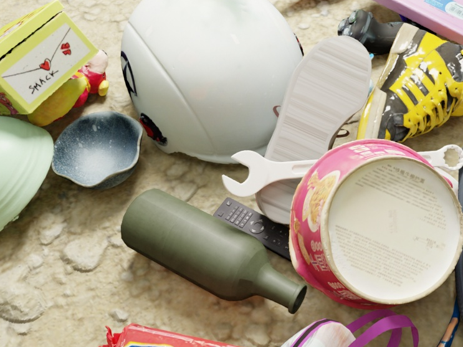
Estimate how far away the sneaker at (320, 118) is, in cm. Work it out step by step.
Opposite edges: (361, 43), (258, 206)
True size across the view ≈ 22.6 cm
Size in the image = √((361 − 258)² + (206 − 43)²) = 193 px
Focal length ≈ 570 px
Depth = focal length × true size / size in the image = 570 × 22.6 / 193 = 66.7 cm
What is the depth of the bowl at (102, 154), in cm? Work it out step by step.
Opposite edges: (53, 150), (140, 150)
True size across the view ≈ 10.6 cm
Size in the image = 140 − 53 = 87 px
Depth = focal length × true size / size in the image = 570 × 10.6 / 87 = 69.4 cm
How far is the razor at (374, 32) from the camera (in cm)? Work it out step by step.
Opposite edges: (339, 23), (394, 39)
True size across the view ≈ 8.1 cm
Size in the image = √((394 − 339)² + (39 − 23)²) = 57 px
Depth = focal length × true size / size in the image = 570 × 8.1 / 57 = 81.0 cm
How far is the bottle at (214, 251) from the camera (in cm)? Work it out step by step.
Opposite edges: (127, 209), (303, 300)
True size across the view ≈ 21.0 cm
Size in the image = √((303 − 127)² + (300 − 209)²) = 198 px
Depth = focal length × true size / size in the image = 570 × 21.0 / 198 = 60.5 cm
